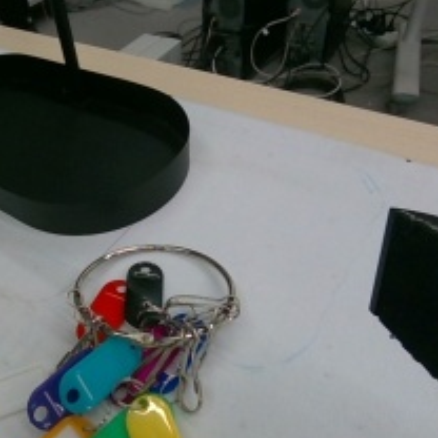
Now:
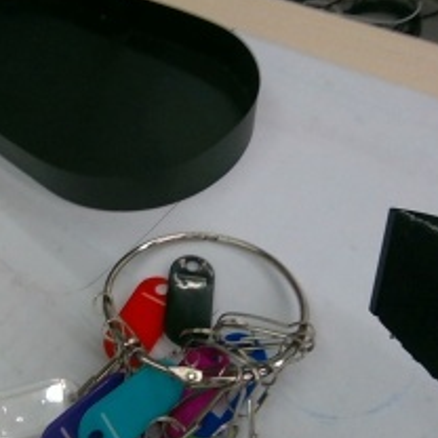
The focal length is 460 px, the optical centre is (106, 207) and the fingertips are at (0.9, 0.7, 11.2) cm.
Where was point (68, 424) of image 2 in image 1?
[50, 388]
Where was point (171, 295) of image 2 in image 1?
[129, 292]
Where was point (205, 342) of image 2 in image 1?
[156, 320]
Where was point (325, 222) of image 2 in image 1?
[248, 229]
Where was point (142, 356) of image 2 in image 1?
[106, 331]
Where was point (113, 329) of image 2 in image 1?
[83, 315]
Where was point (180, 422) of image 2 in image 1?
[140, 381]
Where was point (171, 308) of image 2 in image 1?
[130, 301]
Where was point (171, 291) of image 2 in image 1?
[129, 289]
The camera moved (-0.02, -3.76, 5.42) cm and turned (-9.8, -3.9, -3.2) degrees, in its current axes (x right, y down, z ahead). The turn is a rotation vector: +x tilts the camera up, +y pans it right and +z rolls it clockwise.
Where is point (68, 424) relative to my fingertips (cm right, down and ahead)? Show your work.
In image 1: (50, 388)
Lens distortion: small
With the camera's turn undone = (50, 388) rotated by (9.8, 3.9, 3.2) degrees = (76, 299)
Disparity in y = 299 - 424 = -125 px
Pixels from centre = 299 - 207 = 92 px
Depth = (focal length * move down - pixels from centre * move ahead) / disparity = (460 * (-3.76) - 92 * 5.42) / (-125) = (-1729.6 - 498.64) / (-125) = -2228.24 / (-125) = 17.8 cm
Right of the camera = (x - centre x) * depth / focal length = (68 - 106) * 17.8 / 460 = -1.5 cm
Down from the camera = (y - centre y) * depth / focal length = (424 - 207) * 17.8 / 460 = 8.4 cm
From the fingertips = (right, down, depth) - fingertips = (-1.5, 8.4, 17.8) - (0.9, 0.7, 11.2) = (-2.4, 7.7, 6.6) cm
Would closing now pinch that exact spot? no
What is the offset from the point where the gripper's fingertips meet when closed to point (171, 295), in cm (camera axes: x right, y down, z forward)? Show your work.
In image 1: (129, 292)
Lens distortion: small
With the camera's turn undone = (129, 292) rotated by (9.8, 3.9, 3.2) degrees = (157, 215)
Disparity in y = 215 - 295 = -80 px
Pixels from centre = 215 - 207 = 8 px
Depth = (focal length * move down - pixels from centre * move ahead) / disparity = (460 * (-3.76) - 8 * 5.42) / (-80) = (-1729.6 - 43.36) / (-80) = -1772.96 / (-80) = 22.2 cm
Right of the camera = (x - centre x) * depth / focal length = (171 - 106) * 22.2 / 460 = 3.1 cm
Down from the camera = (y - centre y) * depth / focal length = (295 - 207) * 22.2 / 460 = 4.2 cm
From the fingertips = (right, down, depth) - fingertips = (3.1, 4.2, 22.2) - (0.9, 0.7, 11.2) = (2.2, 3.5, 11.0) cm
Would closing now pinch that exact spot? no
